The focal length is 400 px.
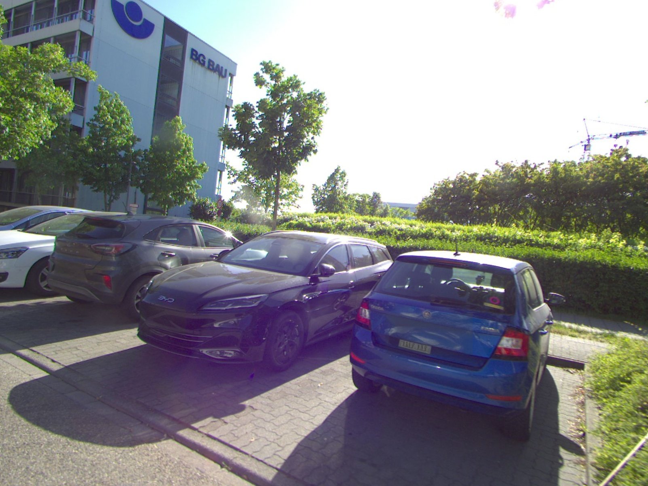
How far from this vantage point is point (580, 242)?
567 inches

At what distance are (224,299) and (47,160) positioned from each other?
90.1 feet

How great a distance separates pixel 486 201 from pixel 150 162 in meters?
25.0

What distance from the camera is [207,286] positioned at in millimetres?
4261

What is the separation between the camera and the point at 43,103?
1283cm

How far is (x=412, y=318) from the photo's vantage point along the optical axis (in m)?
3.29

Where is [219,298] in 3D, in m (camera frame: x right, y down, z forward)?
(-1.06, 0.54, 4.08)

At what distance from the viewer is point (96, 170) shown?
1112 inches

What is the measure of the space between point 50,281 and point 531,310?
6.35 meters

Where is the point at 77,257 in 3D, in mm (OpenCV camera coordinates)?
(-3417, 196, 5677)

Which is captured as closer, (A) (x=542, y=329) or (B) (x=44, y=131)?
(A) (x=542, y=329)

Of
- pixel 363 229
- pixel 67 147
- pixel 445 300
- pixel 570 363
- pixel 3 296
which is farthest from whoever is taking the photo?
pixel 67 147

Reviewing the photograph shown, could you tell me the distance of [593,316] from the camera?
1005cm

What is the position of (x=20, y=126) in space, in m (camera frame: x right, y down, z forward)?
(-8.47, -3.12, 11.56)

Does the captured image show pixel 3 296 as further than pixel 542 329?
Yes

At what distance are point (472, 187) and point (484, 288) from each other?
86.2 ft

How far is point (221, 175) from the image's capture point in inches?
1841

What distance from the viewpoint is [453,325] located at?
3.12 metres

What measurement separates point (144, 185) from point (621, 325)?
33.8 meters

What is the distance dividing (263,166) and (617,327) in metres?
9.25

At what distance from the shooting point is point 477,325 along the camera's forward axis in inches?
120

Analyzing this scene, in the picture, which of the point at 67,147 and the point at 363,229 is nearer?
the point at 363,229

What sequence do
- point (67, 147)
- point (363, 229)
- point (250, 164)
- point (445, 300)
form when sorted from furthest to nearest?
point (67, 147)
point (363, 229)
point (250, 164)
point (445, 300)
